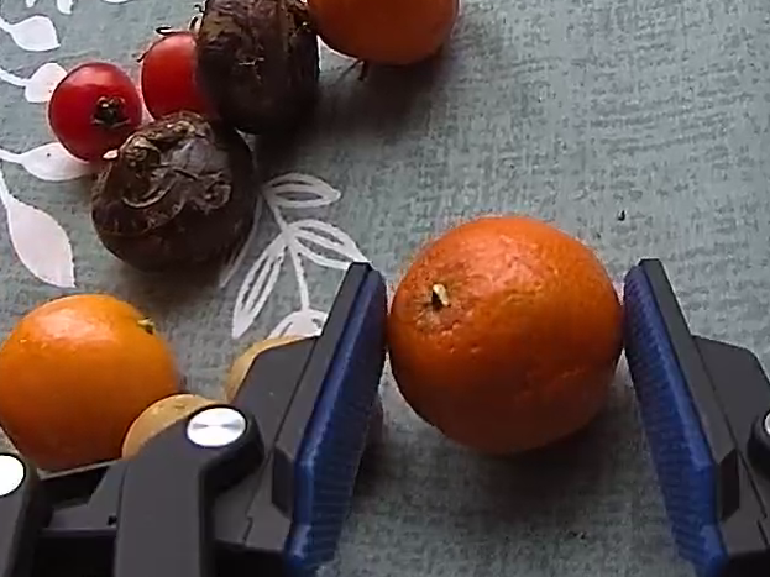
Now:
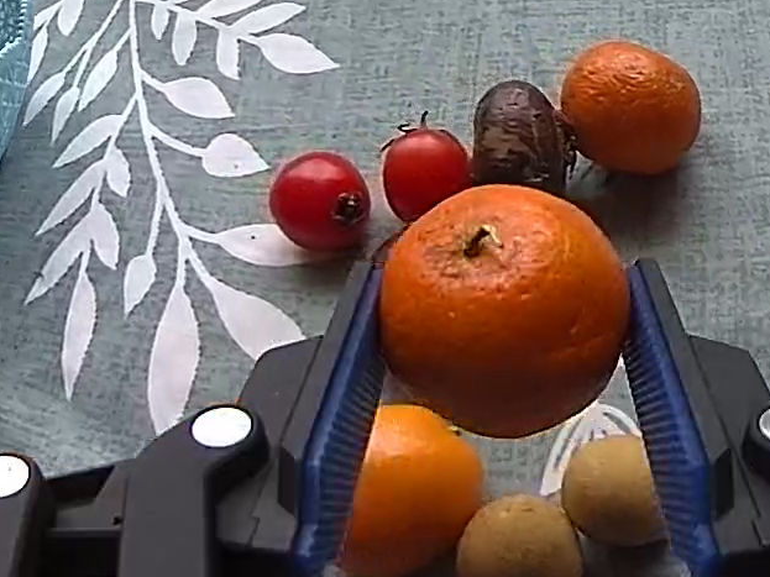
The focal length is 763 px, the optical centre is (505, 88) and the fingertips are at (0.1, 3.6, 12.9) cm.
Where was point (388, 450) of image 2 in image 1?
[54, 333]
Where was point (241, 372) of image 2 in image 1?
[20, 284]
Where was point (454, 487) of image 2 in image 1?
[137, 375]
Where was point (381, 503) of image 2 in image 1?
[41, 388]
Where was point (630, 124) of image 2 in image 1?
[356, 3]
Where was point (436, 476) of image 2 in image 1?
[116, 365]
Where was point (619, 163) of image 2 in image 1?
[366, 53]
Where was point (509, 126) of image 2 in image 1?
[225, 9]
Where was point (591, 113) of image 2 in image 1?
out of view
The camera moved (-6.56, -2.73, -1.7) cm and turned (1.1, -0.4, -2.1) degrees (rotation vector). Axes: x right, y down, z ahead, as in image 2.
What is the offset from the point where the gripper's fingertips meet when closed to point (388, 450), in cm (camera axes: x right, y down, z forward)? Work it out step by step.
Same point in image 1: (54, 333)
Lens distortion: too large to triangulate
Depth by eye ≈ 14.4 cm
Right of the camera ≈ -2.4 cm
Down from the camera ≈ 7.5 cm
Offset = (right, down, depth) - fingertips = (-2.4, 7.5, 14.4) - (0.1, 3.6, 12.9) = (-2.5, 3.9, 1.5) cm
Would closing now pinch that exact spot? no
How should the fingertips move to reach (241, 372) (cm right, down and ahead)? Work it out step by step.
Same point in image 1: (20, 284)
Lens distortion: too large to triangulate
Depth by eye ≈ 19.7 cm
Right of the camera ≈ -7.5 cm
Down from the camera ≈ 8.1 cm
Offset = (right, down, depth) - fingertips = (-7.5, 8.1, 19.7) - (0.1, 3.6, 12.9) = (-7.6, 4.5, 6.8) cm
Would closing now pinch that exact spot? no
